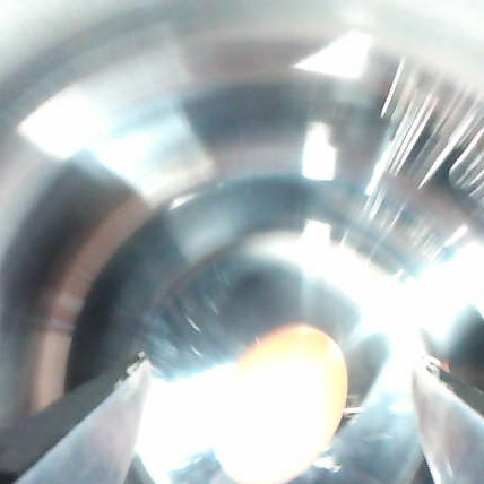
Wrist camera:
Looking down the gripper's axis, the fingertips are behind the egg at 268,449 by 0.065 metres.
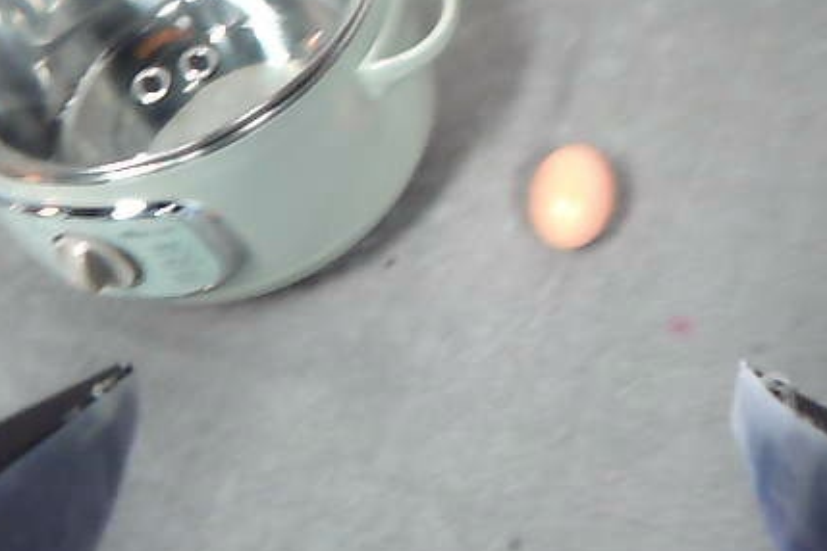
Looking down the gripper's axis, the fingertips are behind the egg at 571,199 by 0.298 metres.
